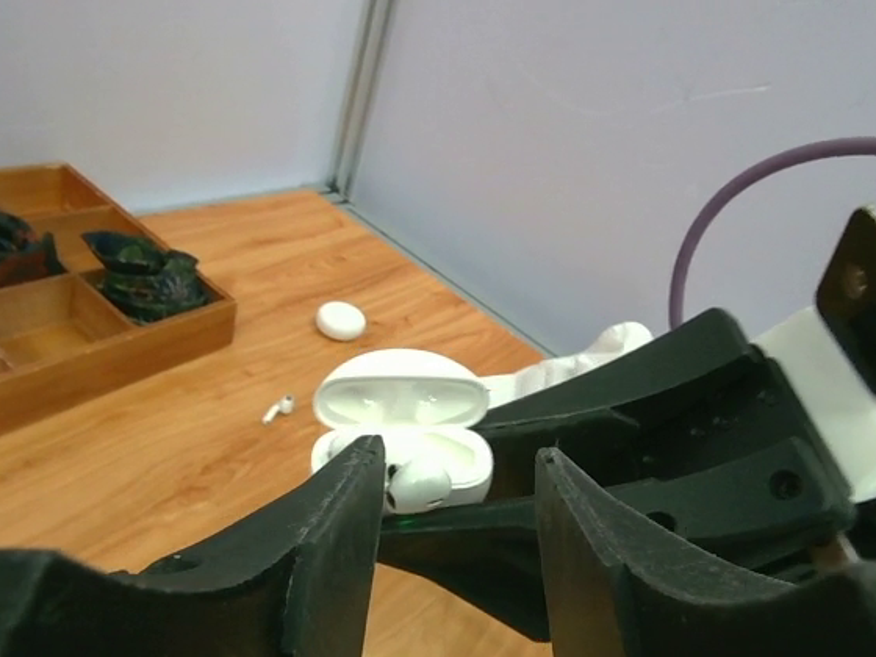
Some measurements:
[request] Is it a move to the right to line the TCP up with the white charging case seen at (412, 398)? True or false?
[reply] false
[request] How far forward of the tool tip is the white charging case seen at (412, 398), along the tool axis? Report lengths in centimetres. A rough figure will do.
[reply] 2 cm
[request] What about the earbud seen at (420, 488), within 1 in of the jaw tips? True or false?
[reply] true
